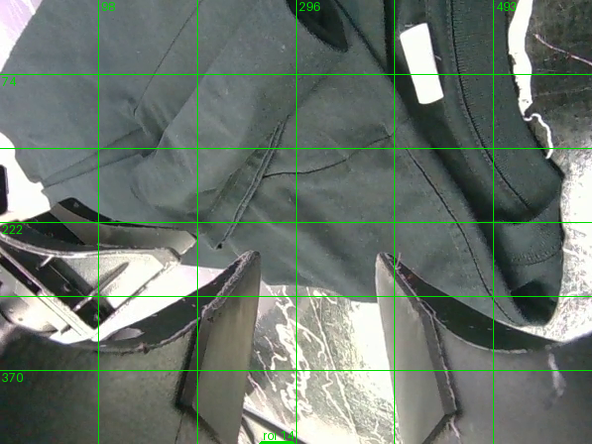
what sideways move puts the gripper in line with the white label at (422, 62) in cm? right: 4.5 cm
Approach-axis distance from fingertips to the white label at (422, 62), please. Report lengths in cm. ~7.2 cm
